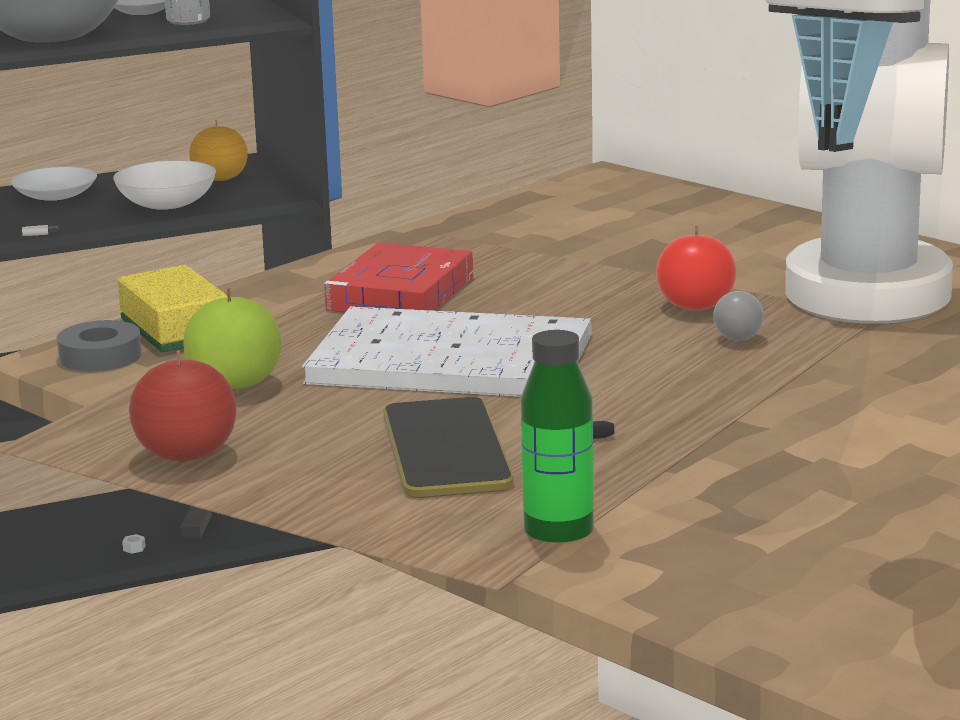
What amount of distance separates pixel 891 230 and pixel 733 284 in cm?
13.5

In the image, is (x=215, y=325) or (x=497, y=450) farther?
(x=215, y=325)

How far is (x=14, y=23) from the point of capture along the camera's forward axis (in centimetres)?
259.2

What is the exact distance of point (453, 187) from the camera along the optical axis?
173.49 inches

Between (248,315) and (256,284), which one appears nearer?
(248,315)

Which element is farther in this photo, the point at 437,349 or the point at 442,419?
the point at 437,349

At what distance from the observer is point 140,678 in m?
2.600

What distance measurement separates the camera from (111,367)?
5.812 ft

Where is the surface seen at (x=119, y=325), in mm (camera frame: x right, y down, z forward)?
(-291, -28, 1811)

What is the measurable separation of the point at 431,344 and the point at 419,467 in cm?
22.4

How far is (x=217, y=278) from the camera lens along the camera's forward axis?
12.897 ft

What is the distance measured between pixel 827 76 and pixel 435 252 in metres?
0.619

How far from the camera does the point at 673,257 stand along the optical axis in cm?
183.3

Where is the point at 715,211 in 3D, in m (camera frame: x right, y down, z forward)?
(0.222, -0.140, 2.114)

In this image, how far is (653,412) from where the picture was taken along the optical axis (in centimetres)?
165.6

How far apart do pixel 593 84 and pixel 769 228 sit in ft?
0.977

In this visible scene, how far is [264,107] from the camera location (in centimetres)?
292.2
